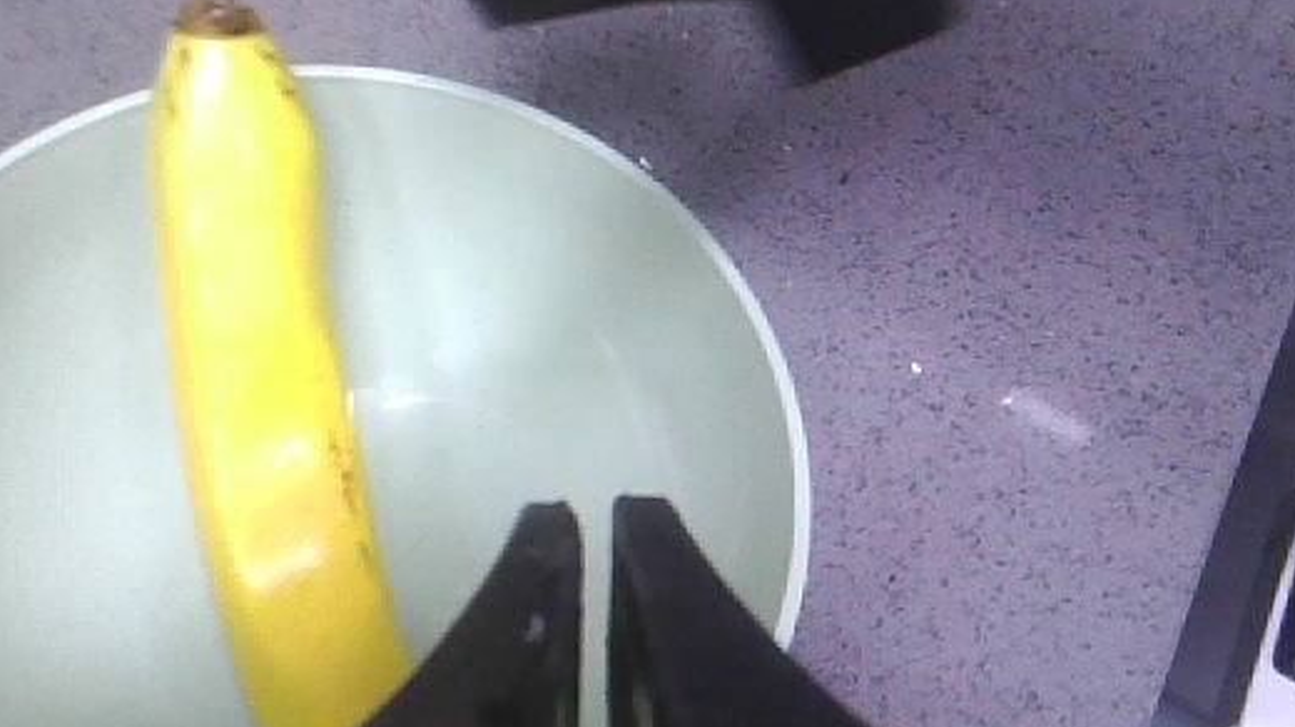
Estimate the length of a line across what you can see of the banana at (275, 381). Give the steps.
Actual size ≈ 3.6 cm
Edges: (175, 400), (341, 370)
Apparent size = √((341 - 175)² + (400 - 370)²) = 169 px
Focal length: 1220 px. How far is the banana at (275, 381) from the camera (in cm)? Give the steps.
Depth = focal length × actual size / apparent size = 1220 × 3.6 / 169 = 26.0 cm
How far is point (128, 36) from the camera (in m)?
0.410
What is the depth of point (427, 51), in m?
0.427
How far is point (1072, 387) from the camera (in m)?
0.384
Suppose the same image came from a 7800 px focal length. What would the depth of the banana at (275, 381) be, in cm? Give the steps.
Depth = focal length × actual size / apparent size = 7800 × 3.6 / 169 = 166.2 cm
